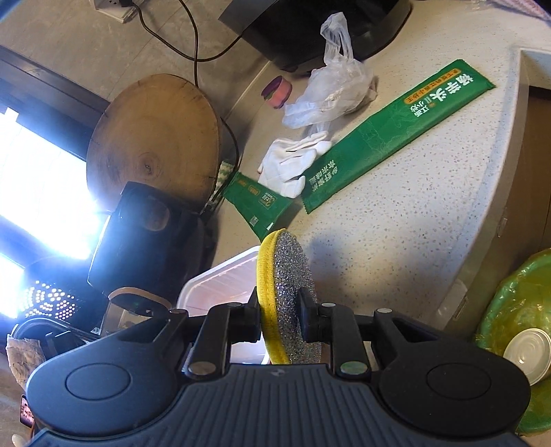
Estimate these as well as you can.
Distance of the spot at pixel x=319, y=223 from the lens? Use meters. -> roughly 0.266m
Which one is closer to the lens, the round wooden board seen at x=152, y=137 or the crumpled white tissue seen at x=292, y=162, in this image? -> the crumpled white tissue
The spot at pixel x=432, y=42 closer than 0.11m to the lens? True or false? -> false
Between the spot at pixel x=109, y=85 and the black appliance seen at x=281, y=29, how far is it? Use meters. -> roughly 0.418m
